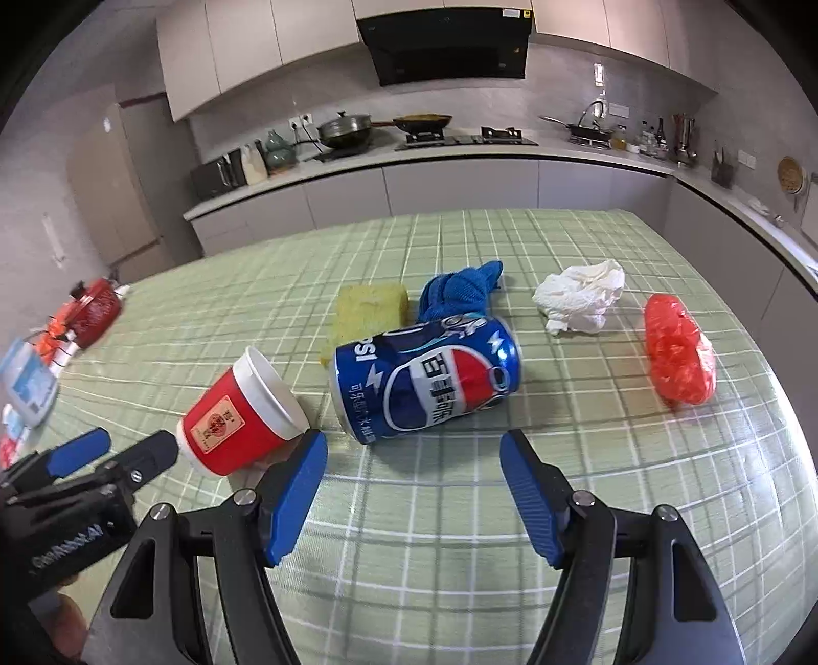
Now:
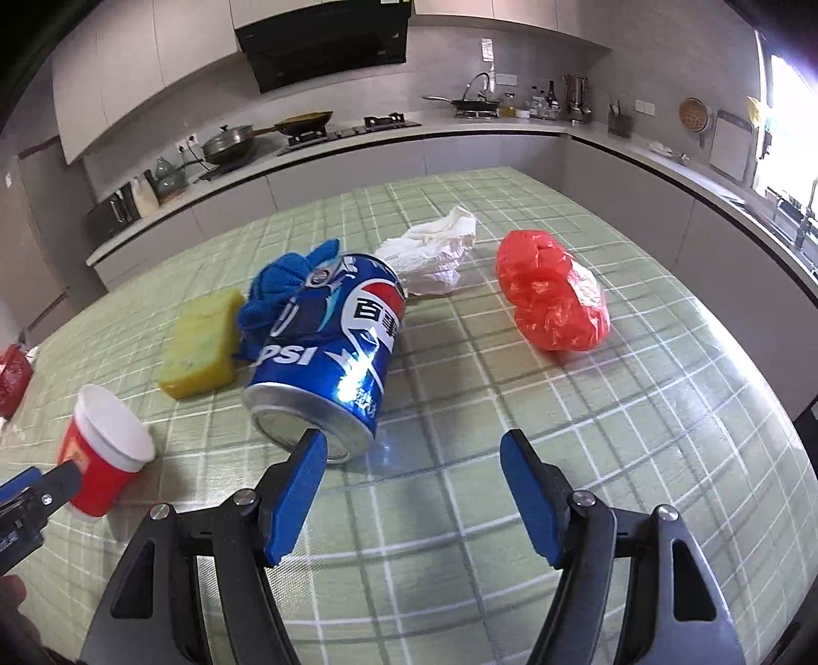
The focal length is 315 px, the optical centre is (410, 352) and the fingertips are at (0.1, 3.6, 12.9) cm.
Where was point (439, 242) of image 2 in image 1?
[597, 289]
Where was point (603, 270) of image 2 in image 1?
[709, 337]
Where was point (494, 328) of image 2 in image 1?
[630, 371]
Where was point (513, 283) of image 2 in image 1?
[658, 343]
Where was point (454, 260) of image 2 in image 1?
[605, 306]
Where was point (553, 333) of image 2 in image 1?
[679, 387]
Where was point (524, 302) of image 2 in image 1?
[663, 358]
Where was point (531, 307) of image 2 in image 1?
[668, 363]
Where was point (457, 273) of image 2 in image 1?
[604, 318]
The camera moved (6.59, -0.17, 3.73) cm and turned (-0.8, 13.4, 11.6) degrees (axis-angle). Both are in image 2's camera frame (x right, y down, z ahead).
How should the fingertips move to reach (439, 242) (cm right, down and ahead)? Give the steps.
Same point in image 1: (597, 289)
Lens distortion: too large to triangulate
Depth ~ 22.0 cm
Right of the camera ~ 2.1 cm
Down from the camera ~ -8.0 cm
From the fingertips = (right, down, depth) - fingertips = (2.1, -8.0, 22.0) - (0.1, 3.6, 12.9) = (2.0, -11.6, 9.1) cm
Would closing now pinch that exact spot? no
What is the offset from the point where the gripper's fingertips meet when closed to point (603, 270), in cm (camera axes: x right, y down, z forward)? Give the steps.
Same point in image 1: (709, 337)
Lens distortion: too large to triangulate
Depth ~ 23.7 cm
Right of the camera ~ 17.3 cm
Down from the camera ~ -7.3 cm
From the fingertips = (right, down, depth) - fingertips = (17.3, -7.3, 23.7) - (0.1, 3.6, 12.9) = (17.2, -10.9, 10.8) cm
Would closing now pinch that exact spot? no
